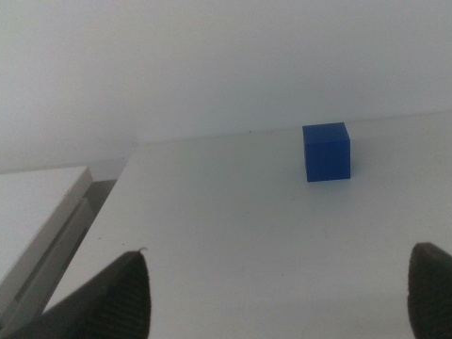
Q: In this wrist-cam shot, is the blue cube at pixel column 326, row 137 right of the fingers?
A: Yes
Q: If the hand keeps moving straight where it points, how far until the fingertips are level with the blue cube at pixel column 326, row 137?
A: Roughly 14.7 inches ahead of the tips.
